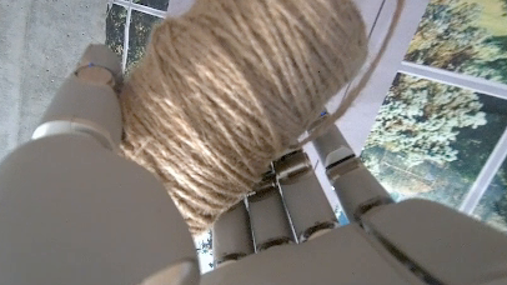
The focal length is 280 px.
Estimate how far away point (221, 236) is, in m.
0.12
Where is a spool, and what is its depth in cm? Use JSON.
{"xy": [244, 68], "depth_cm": 8.6}
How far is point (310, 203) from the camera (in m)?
0.10
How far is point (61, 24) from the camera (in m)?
0.76
